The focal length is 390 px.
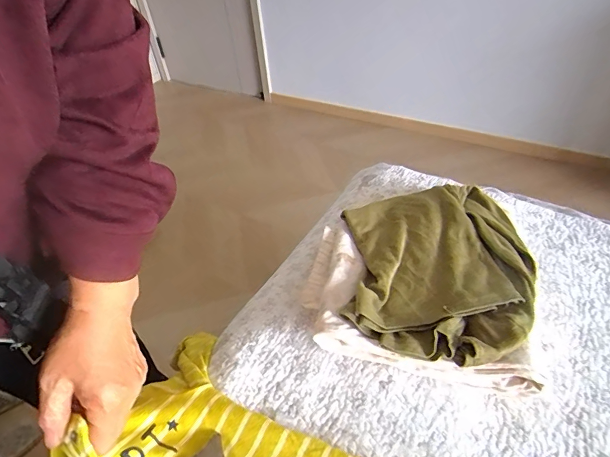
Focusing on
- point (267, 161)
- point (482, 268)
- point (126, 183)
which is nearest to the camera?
point (126, 183)

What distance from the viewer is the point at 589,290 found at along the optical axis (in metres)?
0.468

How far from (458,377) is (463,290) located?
0.282ft

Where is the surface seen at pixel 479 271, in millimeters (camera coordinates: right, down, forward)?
(193, 47, 431)

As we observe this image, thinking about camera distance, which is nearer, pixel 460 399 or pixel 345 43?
pixel 460 399

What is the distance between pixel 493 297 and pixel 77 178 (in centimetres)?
38.8

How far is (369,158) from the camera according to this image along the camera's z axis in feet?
6.403

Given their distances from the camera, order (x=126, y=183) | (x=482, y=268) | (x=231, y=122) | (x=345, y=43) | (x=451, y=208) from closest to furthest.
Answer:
(x=126, y=183) → (x=482, y=268) → (x=451, y=208) → (x=345, y=43) → (x=231, y=122)

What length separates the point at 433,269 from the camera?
0.439 m

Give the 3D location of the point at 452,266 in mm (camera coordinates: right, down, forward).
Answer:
(166, 43, 437)

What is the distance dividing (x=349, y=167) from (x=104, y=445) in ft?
5.372

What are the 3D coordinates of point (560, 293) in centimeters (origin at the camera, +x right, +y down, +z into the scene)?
(30.6, 7.8, 46.6)

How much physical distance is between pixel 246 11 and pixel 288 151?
2.636ft

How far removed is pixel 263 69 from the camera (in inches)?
88.45

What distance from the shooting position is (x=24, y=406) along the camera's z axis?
1.057 meters

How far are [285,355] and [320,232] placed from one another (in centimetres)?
20.8

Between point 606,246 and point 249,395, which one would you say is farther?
point 606,246

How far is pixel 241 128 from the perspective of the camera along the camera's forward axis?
210.9 centimetres

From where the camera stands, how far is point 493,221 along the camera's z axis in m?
0.506

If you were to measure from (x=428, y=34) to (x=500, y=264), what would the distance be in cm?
108.4

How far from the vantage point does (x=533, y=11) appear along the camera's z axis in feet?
2.534

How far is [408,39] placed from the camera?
4.560ft

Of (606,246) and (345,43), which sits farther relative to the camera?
(345,43)
